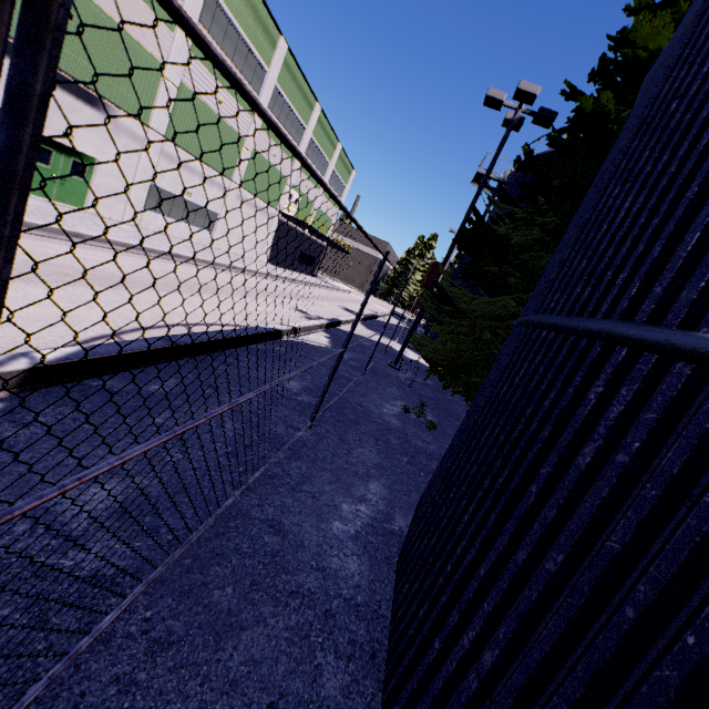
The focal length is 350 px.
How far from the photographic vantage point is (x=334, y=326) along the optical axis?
17875 mm

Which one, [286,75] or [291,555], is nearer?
[291,555]

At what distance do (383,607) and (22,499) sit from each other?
3191 mm

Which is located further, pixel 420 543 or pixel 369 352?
pixel 369 352

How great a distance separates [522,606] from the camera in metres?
1.68

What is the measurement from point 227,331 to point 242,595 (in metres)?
6.58

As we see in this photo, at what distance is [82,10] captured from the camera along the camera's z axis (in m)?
13.8

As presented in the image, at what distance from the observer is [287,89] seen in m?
27.4

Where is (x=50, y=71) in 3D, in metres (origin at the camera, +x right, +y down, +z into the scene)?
(-0.66, -0.61, 0.77)

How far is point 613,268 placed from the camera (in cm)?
222

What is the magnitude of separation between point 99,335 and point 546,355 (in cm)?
691

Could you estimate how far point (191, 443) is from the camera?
4.35 m

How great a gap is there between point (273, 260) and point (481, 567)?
38.8 meters

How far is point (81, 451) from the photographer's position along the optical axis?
3.63 meters

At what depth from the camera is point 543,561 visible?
5.51 ft

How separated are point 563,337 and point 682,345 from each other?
106 centimetres

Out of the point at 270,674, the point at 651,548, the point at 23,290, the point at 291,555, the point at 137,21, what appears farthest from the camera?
the point at 137,21

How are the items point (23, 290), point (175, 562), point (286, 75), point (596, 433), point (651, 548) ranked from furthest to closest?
1. point (286, 75)
2. point (23, 290)
3. point (175, 562)
4. point (596, 433)
5. point (651, 548)

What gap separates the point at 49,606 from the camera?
2.24m

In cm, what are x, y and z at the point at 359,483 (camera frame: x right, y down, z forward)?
(7, 185, 509)

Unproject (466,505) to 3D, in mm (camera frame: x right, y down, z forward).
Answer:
(861, 1158, 2715)

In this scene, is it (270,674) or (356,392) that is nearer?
(270,674)

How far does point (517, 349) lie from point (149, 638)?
11.7 feet
